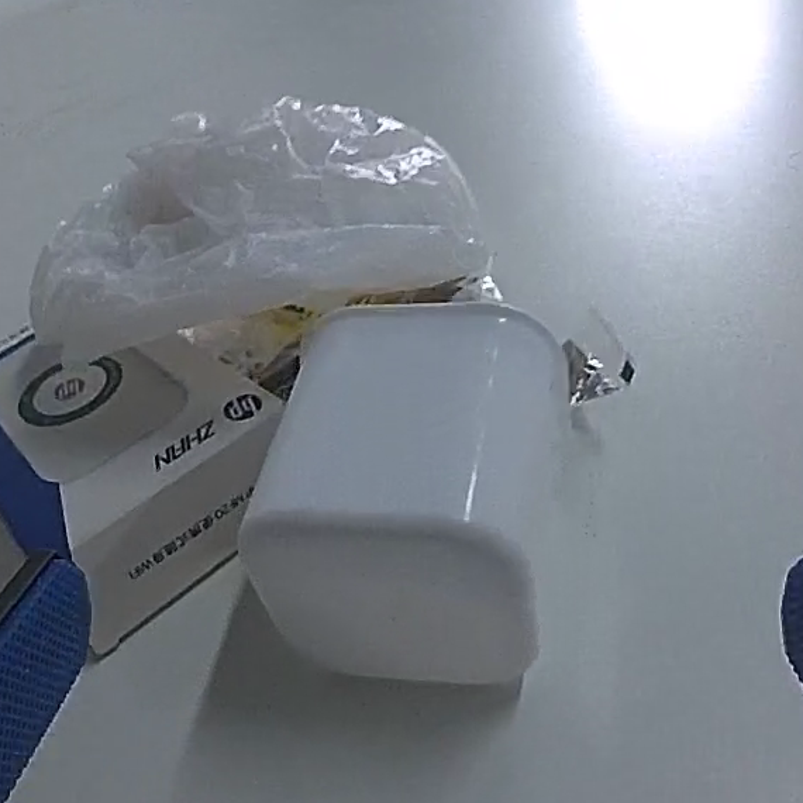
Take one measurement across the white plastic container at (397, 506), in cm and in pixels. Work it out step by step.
Real span ≈ 7.6 cm
Edge pixels: (377, 676), (425, 304)
Apparent span = sqrt((425 - 377)^2 + (676 - 304)^2) = 375 px
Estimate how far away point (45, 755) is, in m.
0.16
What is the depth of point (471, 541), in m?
0.14
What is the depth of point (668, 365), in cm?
25.0
